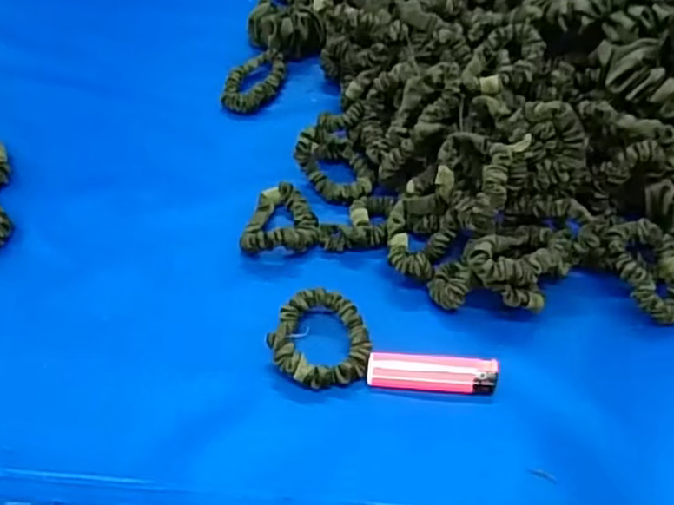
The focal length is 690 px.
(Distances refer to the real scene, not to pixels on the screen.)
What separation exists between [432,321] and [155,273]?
206 mm

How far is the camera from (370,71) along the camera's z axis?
0.576m

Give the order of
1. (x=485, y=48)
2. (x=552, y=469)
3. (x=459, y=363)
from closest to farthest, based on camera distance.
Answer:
(x=552, y=469)
(x=459, y=363)
(x=485, y=48)

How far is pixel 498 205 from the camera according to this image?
18.10 inches

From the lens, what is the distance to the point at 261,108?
0.635 m

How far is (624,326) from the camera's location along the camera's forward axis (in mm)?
470

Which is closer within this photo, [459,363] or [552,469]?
[552,469]

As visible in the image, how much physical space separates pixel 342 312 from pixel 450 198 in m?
0.112

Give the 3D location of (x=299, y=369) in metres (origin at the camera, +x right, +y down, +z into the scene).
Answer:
(-0.023, 0.072, 0.428)

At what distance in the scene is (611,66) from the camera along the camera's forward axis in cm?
53.2

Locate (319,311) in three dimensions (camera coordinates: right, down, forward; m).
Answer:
(-0.012, 0.041, 0.474)

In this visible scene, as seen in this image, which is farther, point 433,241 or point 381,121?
point 381,121

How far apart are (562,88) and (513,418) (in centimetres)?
28.8

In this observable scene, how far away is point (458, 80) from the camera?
52.8cm

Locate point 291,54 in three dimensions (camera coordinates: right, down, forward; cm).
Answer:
(-4.4, -19.3, 67.5)

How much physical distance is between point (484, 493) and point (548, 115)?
248 millimetres

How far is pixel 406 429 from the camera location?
0.417 m

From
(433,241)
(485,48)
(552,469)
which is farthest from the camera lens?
(485,48)

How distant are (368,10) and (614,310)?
307mm

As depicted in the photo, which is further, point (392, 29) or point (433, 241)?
point (392, 29)

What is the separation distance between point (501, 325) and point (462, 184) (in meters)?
0.114

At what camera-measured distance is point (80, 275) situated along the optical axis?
20.08 inches

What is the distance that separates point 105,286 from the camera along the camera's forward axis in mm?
504
